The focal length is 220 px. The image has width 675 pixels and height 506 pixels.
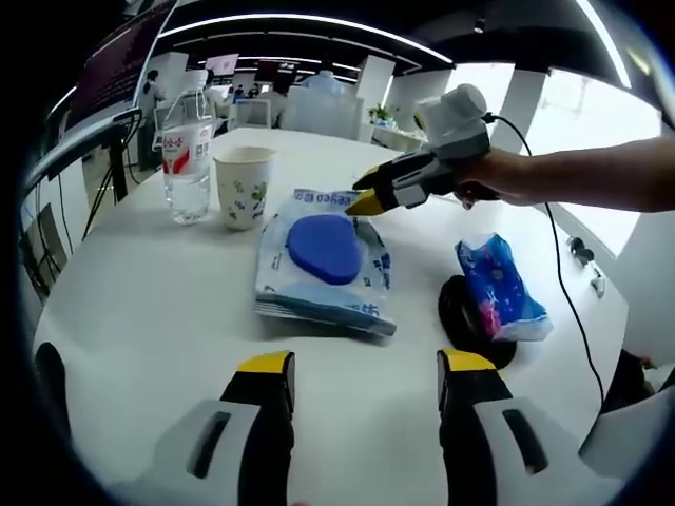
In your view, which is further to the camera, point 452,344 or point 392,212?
point 392,212

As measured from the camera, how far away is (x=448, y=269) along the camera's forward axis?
0.883 ft

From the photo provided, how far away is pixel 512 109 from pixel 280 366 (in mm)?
3497

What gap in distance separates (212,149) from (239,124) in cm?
205.4

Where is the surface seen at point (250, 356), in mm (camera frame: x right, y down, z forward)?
(-71, 64, 125)

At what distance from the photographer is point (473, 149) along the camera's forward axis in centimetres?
18.3

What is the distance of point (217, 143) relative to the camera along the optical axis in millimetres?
501

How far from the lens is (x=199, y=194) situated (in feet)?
0.64

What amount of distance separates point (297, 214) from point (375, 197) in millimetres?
94

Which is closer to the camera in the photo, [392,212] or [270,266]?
[270,266]

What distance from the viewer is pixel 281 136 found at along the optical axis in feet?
2.26

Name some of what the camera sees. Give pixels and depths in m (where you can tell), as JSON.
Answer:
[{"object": "blue tissue pack", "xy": [499, 287], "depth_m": 0.206}, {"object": "tabletop", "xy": [158, 306]}]

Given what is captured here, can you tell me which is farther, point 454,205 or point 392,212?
point 454,205

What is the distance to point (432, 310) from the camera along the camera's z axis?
203 millimetres

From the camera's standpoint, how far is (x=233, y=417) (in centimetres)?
5.2

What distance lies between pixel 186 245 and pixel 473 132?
12.16 inches

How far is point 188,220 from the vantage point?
0.20 m

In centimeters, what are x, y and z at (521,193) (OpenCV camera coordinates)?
(17.1, -7.0, 18.2)
